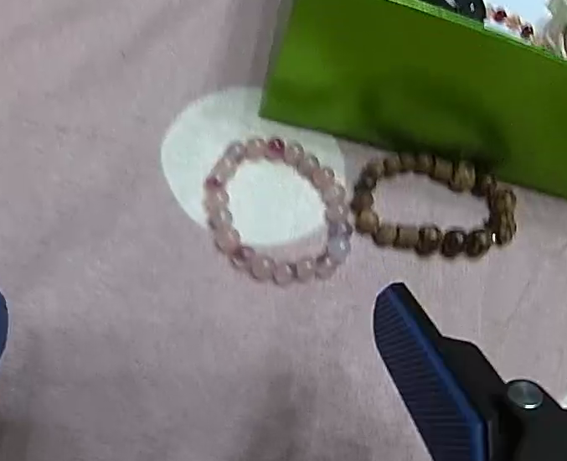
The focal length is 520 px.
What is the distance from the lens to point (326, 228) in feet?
0.617

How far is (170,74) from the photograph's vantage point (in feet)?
0.668

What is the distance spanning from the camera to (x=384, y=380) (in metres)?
0.171

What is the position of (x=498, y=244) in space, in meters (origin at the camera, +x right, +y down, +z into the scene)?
(0.092, 0.009, 0.207)

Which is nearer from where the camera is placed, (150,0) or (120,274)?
(120,274)

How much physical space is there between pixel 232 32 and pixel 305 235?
10.4 cm

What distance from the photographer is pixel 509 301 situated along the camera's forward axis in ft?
0.645

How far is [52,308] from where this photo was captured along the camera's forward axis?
152mm

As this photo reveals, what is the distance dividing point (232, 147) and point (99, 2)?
0.331 ft

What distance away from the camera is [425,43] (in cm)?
15.9

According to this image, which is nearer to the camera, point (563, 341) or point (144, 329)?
point (144, 329)

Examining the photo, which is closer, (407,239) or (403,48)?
(403,48)

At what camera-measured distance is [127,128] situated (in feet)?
0.615

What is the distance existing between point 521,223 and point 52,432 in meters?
0.201

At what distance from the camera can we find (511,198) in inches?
8.24

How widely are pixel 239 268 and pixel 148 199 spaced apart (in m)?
0.040

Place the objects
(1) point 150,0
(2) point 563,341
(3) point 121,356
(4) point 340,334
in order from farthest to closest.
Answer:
(1) point 150,0, (2) point 563,341, (4) point 340,334, (3) point 121,356

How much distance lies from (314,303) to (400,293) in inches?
2.53

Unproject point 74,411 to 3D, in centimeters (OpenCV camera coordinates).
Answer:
(-6.1, 5.8, 14.1)

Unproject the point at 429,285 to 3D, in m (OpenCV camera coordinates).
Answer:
(0.056, 0.022, 0.191)

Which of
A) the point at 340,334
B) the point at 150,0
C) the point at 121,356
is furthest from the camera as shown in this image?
the point at 150,0

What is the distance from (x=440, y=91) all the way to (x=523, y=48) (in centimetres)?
3.6

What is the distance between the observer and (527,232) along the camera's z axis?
0.703ft
